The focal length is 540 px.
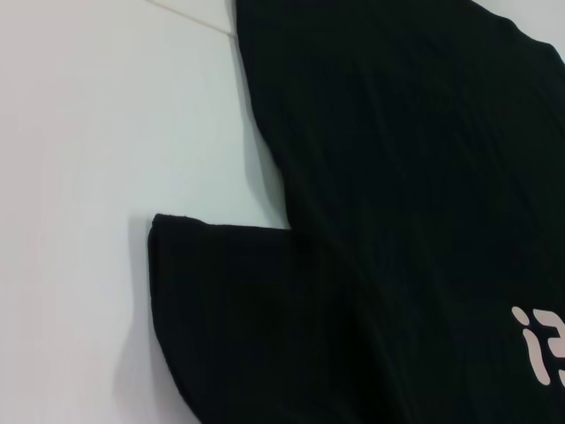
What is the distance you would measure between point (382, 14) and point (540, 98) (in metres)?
0.23

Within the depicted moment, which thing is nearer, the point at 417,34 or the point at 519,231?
the point at 519,231

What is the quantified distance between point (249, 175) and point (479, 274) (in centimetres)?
16.9

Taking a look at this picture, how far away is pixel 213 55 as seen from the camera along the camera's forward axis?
0.34m

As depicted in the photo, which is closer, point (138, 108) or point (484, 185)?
point (138, 108)

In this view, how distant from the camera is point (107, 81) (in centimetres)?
27.7

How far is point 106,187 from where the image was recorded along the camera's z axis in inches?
9.53

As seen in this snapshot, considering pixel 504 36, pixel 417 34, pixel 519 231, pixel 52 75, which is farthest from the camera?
pixel 504 36

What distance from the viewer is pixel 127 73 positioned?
0.946 feet

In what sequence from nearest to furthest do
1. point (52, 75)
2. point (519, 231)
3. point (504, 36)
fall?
point (52, 75) → point (519, 231) → point (504, 36)

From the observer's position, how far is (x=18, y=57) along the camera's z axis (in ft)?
0.84

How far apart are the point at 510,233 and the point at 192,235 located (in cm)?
26.1

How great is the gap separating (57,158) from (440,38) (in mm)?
439

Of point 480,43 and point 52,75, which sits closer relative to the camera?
point 52,75

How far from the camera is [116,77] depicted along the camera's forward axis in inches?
11.11

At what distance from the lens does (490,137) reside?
47.9 cm

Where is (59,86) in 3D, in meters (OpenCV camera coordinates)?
(-0.104, -0.062, 0.259)

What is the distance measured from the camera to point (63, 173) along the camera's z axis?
23.5cm

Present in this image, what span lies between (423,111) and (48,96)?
29.6 cm

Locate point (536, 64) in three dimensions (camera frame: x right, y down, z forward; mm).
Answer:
(324, -189, 678)

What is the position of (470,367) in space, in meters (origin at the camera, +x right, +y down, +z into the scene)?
(0.105, 0.082, 0.293)

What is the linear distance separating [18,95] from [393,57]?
0.32 m

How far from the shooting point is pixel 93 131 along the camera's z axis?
25.4cm
